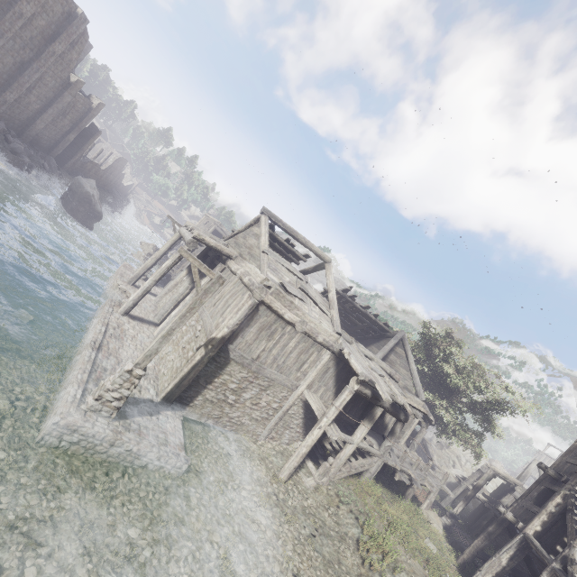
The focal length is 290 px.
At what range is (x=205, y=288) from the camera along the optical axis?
27.3 ft

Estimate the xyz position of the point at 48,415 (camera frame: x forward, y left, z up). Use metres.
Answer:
(7.69, 6.40, -3.38)

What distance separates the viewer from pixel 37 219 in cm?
2014

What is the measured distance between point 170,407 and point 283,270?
7099 millimetres

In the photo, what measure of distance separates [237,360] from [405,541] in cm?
952

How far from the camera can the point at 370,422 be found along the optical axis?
504 inches

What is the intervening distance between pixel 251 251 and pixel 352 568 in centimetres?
1262

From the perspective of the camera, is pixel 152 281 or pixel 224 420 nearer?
pixel 224 420

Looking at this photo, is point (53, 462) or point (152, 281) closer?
point (53, 462)

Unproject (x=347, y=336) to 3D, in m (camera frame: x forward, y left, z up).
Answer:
(16.83, -3.44, -2.81)

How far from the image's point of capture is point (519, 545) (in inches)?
453

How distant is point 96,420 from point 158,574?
12.7 feet

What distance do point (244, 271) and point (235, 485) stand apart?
26.3 feet

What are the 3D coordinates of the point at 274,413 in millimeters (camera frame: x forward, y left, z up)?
(13281, 643, -5748)

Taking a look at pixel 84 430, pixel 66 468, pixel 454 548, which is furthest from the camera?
pixel 454 548

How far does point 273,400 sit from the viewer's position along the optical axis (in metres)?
13.0

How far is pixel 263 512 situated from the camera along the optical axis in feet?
31.1

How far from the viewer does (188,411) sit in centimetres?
1139

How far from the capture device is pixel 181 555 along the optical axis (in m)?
6.71

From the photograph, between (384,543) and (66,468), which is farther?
(384,543)

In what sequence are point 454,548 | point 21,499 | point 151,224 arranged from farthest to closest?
point 151,224 > point 454,548 > point 21,499

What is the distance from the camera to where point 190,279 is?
16.6 metres

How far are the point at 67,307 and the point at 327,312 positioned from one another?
12159 millimetres
